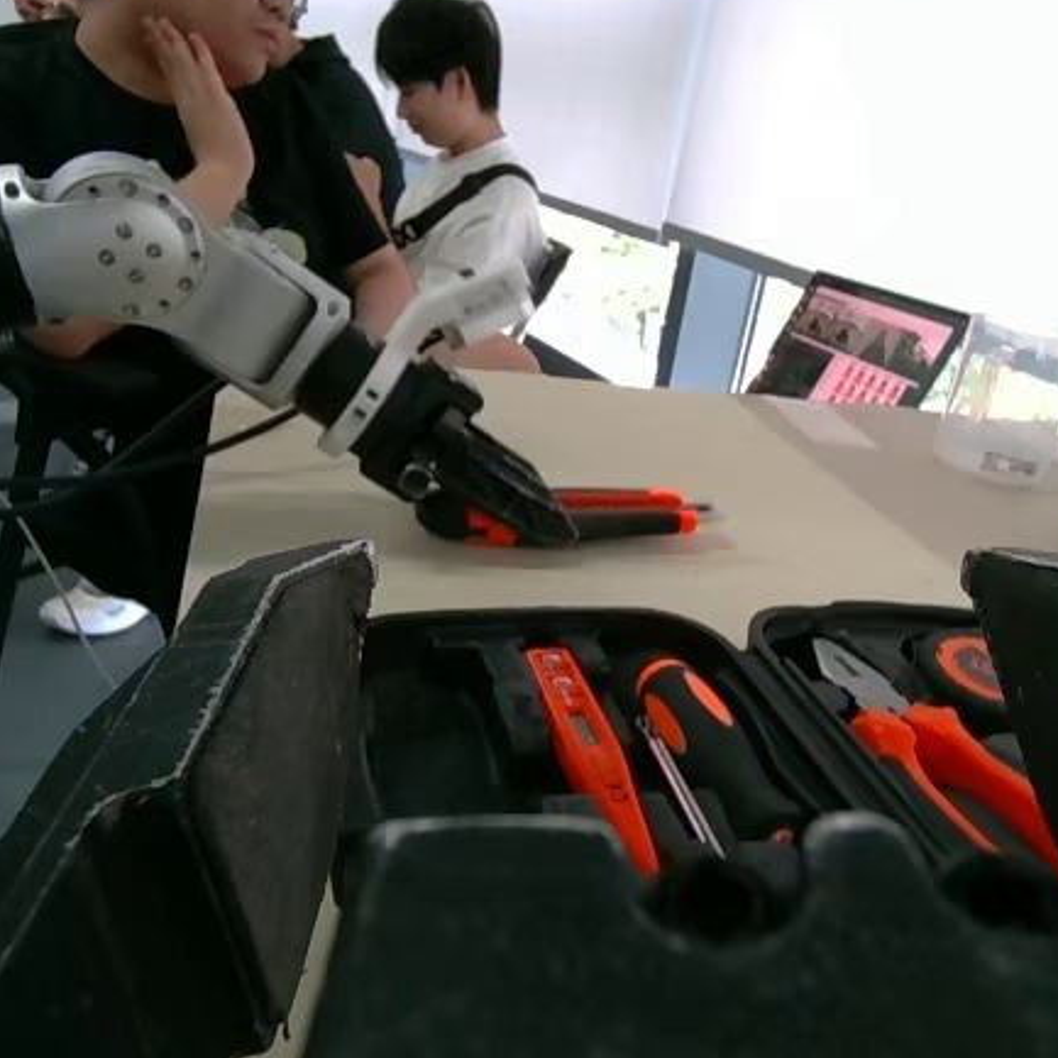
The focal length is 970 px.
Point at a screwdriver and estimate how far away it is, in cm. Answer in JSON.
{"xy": [682, 707], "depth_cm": 32.0}
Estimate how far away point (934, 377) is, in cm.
102.2
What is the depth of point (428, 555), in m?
0.446
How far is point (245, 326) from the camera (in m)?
0.390
